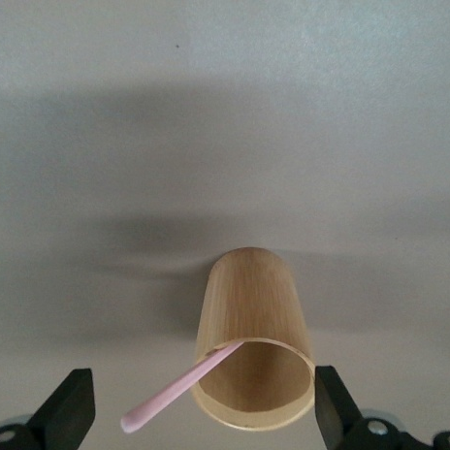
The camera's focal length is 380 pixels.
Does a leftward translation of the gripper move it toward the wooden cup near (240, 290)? No.
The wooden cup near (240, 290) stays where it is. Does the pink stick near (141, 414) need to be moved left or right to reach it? Right.
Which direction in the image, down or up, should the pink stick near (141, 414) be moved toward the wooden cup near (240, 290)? Up.
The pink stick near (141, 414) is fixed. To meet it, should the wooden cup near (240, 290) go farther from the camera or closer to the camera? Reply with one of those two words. Closer.
